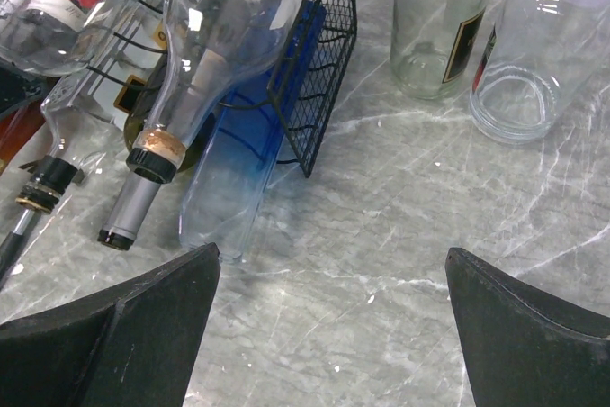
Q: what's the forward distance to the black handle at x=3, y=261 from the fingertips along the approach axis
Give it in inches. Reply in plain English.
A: Ignoring sideways offset, the black handle at x=3, y=261 is ahead of the fingertips along the approach axis by 5.0 inches.
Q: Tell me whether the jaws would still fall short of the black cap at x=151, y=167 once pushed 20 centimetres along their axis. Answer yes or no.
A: no
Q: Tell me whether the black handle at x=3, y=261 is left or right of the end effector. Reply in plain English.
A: In this image, the black handle at x=3, y=261 sits on the gripper's left.
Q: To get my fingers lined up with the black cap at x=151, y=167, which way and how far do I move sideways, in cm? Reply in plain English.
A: In the left-right direction, the black cap at x=151, y=167 is displaced from the claw by 11.1 centimetres left.
